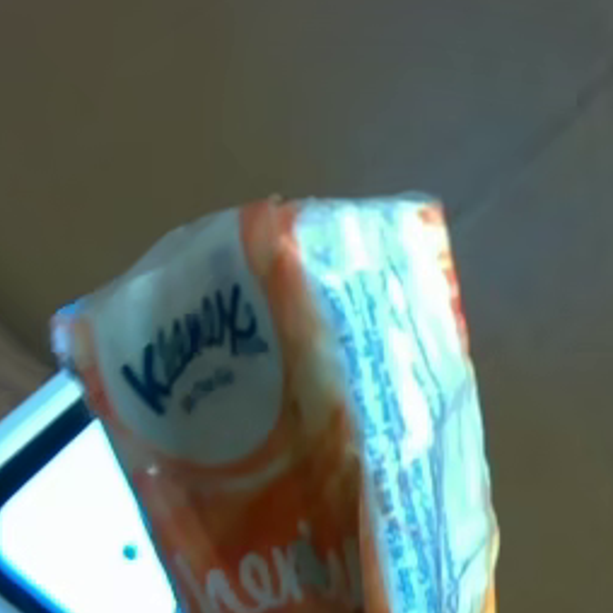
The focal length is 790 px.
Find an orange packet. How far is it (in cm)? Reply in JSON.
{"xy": [264, 353], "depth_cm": 8.2}
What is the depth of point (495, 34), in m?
0.21
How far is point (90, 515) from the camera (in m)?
0.17
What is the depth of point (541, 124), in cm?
21.5
